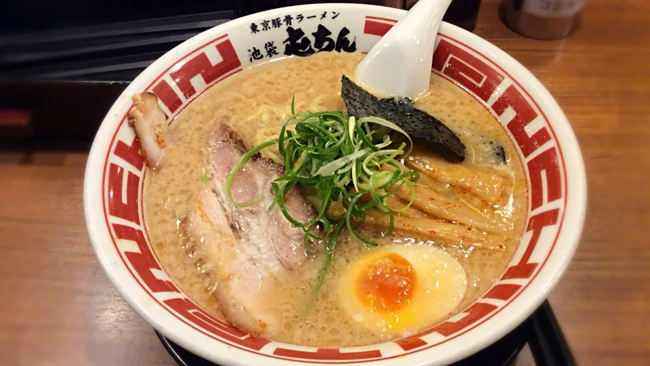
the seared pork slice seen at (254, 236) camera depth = 24.7 cm
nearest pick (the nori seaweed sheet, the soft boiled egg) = the soft boiled egg
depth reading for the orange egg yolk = 23.4 cm
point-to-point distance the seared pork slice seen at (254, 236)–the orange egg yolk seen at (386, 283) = 5.9 cm
